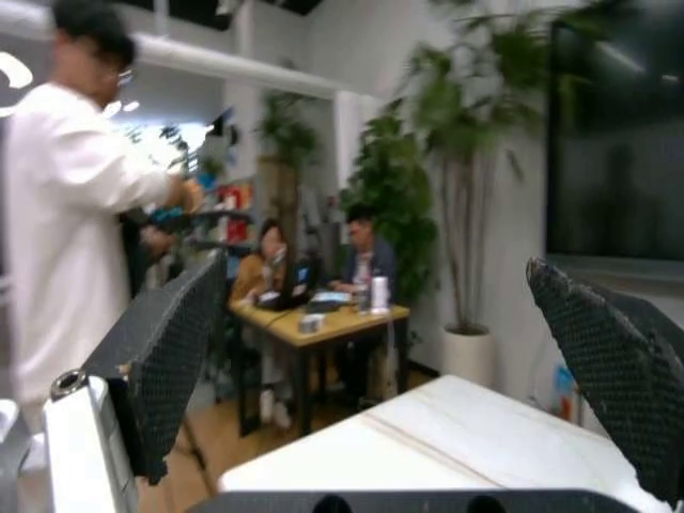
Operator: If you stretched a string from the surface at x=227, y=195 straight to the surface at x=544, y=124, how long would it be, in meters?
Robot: About 2.645 meters.
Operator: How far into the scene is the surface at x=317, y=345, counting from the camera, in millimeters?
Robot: About 1744 millimeters.
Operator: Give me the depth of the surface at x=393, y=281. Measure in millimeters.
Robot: About 2536 millimeters.
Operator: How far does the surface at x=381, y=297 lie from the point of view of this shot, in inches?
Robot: About 80.7 inches.
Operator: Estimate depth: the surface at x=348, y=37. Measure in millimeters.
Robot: About 3936 millimeters.
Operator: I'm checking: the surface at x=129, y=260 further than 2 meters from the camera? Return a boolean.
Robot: False
